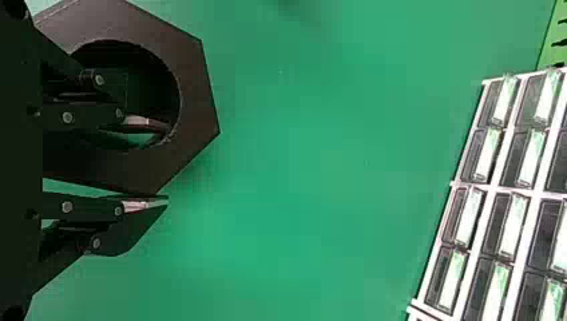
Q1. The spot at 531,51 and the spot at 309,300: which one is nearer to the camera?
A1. spot at 309,300

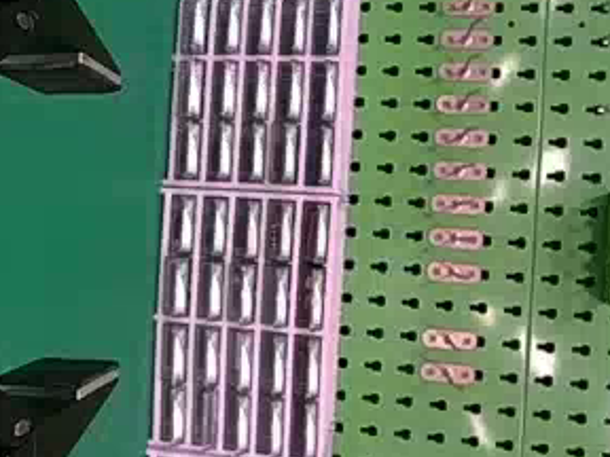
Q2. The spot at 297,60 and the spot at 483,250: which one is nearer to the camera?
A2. spot at 297,60

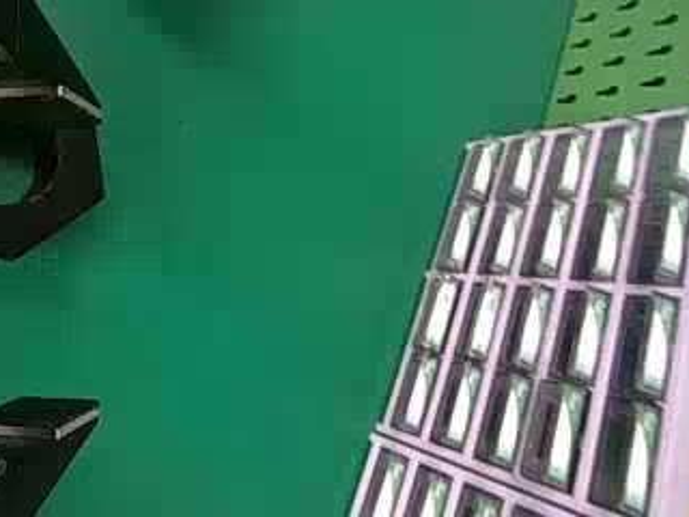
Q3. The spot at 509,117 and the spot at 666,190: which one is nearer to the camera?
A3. spot at 666,190

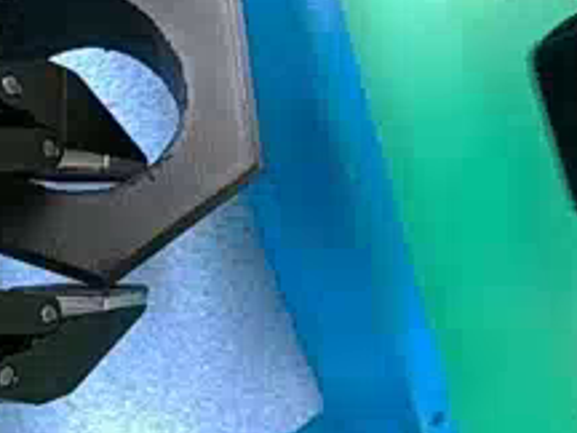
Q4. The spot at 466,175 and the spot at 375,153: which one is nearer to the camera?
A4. spot at 375,153

